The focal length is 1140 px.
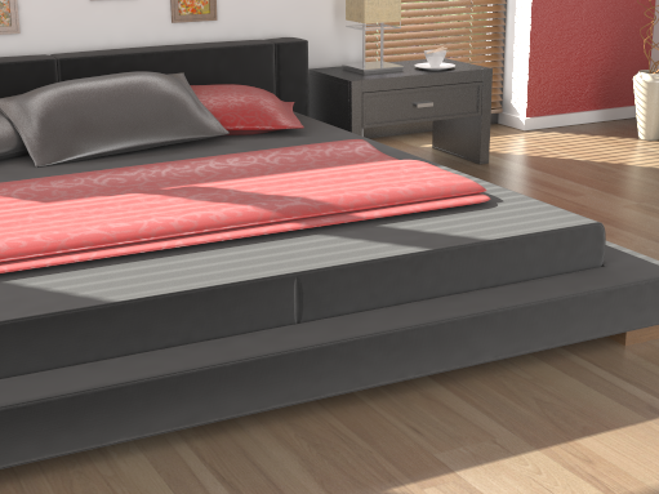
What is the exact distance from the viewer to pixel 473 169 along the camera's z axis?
16.6 ft

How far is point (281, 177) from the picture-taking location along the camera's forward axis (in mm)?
3393

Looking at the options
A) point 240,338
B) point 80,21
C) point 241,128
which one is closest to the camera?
point 240,338

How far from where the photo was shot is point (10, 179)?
11.8 feet

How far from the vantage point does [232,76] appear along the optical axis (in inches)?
187

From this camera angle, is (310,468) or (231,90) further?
(231,90)

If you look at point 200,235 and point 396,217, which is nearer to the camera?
point 200,235

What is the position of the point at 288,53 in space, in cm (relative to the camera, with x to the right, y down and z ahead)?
(-17, -81, 485)

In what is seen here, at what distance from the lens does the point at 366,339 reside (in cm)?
264

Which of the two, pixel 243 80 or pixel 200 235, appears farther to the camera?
pixel 243 80

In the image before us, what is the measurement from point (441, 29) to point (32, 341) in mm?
3704

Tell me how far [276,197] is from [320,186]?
19 cm

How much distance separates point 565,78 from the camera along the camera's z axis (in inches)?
233

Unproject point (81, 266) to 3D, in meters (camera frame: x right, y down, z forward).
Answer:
(-0.60, 0.05, 2.75)

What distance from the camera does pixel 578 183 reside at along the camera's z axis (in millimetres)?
4784

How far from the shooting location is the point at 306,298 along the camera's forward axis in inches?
107

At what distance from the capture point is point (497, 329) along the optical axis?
2803 millimetres

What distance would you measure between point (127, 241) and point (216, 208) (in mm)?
304

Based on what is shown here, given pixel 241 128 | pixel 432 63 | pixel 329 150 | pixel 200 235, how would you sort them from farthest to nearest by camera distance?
pixel 432 63, pixel 241 128, pixel 329 150, pixel 200 235

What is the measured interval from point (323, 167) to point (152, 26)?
4.86 feet

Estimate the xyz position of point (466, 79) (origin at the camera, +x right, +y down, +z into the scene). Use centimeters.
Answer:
(59, -72, 498)

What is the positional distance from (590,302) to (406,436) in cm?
68

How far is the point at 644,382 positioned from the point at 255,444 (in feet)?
3.27
